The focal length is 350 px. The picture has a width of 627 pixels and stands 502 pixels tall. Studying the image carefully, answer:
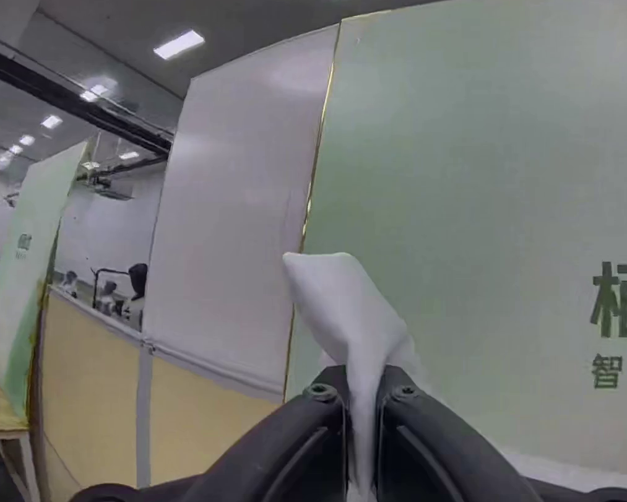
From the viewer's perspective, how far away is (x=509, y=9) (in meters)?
0.436

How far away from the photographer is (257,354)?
0.573 meters

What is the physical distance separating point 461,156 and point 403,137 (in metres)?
0.098

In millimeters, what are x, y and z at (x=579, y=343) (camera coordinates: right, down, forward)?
(307, 119, 326)

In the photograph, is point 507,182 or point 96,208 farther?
point 96,208

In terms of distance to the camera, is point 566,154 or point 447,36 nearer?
point 566,154

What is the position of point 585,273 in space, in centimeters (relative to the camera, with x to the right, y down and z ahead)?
(32.2, 3.5, 33.5)

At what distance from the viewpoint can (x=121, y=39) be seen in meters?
4.985

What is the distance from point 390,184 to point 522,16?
1.237 feet

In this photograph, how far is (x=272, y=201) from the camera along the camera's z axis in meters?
0.625

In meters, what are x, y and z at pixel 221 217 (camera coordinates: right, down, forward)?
(-0.188, -0.065, 0.699)

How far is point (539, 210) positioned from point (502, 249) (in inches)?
2.79

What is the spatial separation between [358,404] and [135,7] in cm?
634.4

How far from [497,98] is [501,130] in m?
0.055

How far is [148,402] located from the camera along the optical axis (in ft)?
2.328

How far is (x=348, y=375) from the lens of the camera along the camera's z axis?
4.25 inches

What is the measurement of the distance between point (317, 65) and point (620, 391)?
0.736 m

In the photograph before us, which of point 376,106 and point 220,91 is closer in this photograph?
point 376,106

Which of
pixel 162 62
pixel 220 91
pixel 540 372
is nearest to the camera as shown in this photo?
pixel 540 372

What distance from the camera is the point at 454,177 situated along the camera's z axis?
0.449 metres

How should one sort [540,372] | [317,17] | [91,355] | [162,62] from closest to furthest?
[540,372], [91,355], [317,17], [162,62]

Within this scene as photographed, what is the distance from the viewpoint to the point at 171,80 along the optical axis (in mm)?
6237

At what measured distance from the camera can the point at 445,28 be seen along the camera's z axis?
0.496 m
